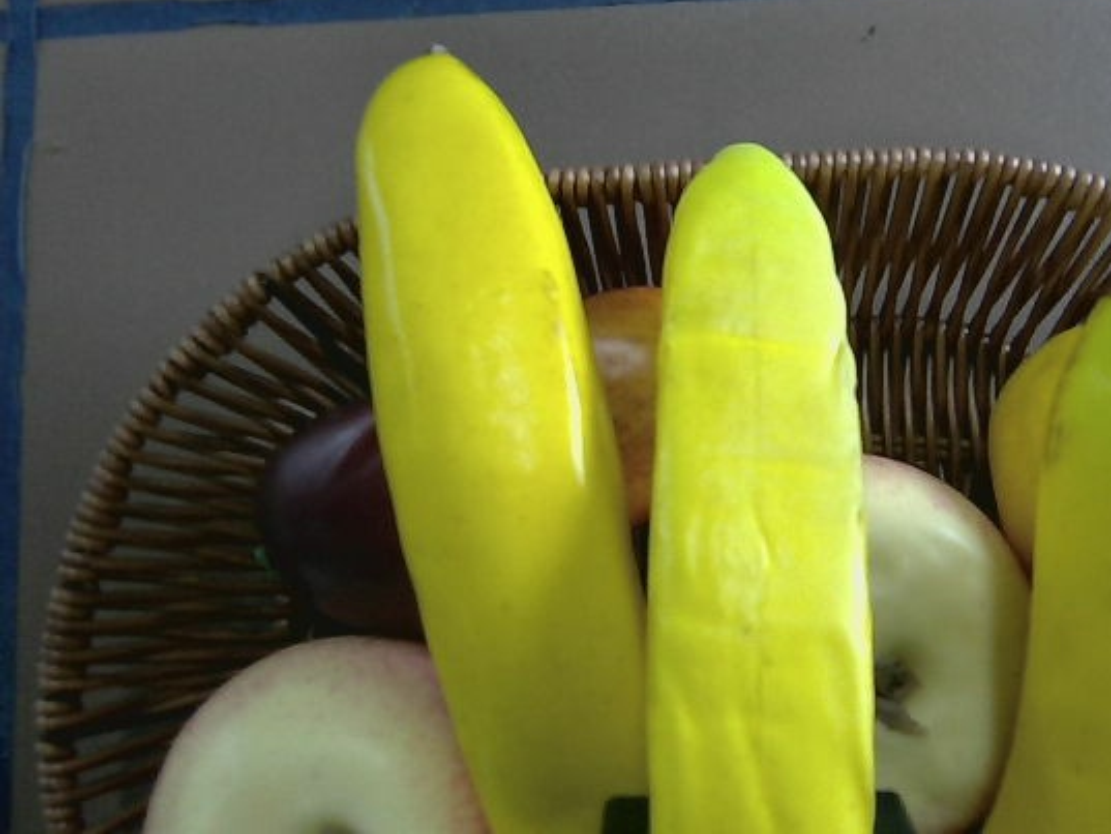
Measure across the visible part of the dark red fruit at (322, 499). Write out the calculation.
Physical size ≈ 4.5 cm
Edge pixels: (305, 427), (353, 630)
Apparent size = √((353 − 305)² + (630 − 427)²) = 209 px
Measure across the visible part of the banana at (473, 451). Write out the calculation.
Physical size ≈ 3.7 cm
Edge pixels: (388, 471), (608, 421)
Apparent size = √((608 − 388)² + (471 − 421)²) = 226 px
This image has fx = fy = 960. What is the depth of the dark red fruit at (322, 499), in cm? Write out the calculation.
Distance from the camera = focal length × physical size ÷ apparent size = 960 × 4.5 ÷ 209 = 20.7 cm
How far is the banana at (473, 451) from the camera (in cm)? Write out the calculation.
Distance from the camera = focal length × physical size ÷ apparent size = 960 × 3.7 ÷ 226 = 15.7 cm
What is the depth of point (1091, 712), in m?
0.151
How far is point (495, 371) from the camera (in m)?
0.156
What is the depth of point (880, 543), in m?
0.178
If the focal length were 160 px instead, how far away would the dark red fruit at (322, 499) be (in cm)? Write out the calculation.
Distance from the camera = focal length × physical size ÷ apparent size = 160 × 4.5 ÷ 209 = 3.4 cm
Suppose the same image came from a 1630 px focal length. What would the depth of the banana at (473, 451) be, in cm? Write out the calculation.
Distance from the camera = focal length × physical size ÷ apparent size = 1630 × 3.7 ÷ 226 = 26.7 cm
